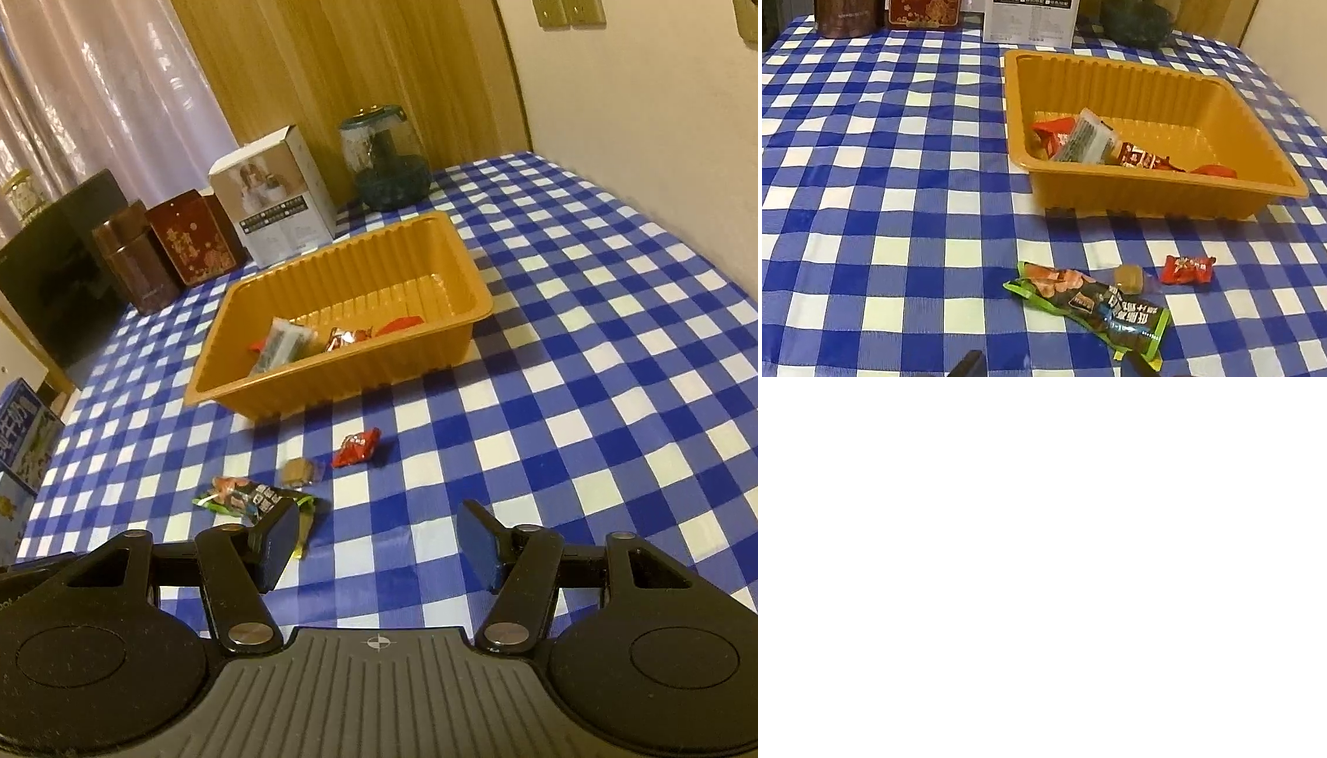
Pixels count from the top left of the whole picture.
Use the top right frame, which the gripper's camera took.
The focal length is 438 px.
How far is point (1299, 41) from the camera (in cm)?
62.8
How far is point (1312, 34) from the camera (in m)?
0.596
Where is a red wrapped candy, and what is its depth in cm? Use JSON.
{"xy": [1187, 270], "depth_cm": 32.9}
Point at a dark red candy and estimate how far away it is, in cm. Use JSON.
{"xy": [1138, 156], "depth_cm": 41.0}
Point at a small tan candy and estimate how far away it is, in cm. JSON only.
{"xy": [1129, 278], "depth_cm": 32.0}
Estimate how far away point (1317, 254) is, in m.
0.394
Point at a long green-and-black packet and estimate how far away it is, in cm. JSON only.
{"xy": [1096, 307], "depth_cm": 28.6}
